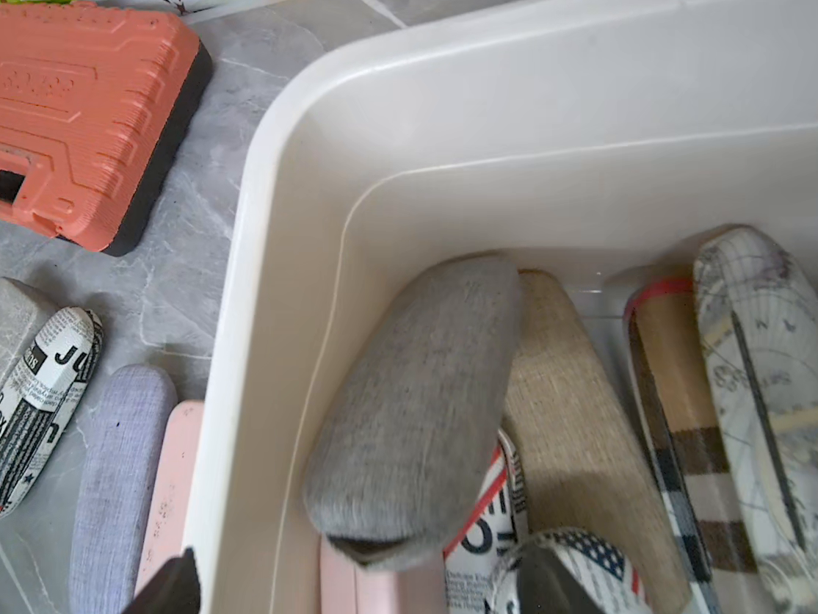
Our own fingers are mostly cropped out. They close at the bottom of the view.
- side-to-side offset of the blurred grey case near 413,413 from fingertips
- right: 2.1 centimetres
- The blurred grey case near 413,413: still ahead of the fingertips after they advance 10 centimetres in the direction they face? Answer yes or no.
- no
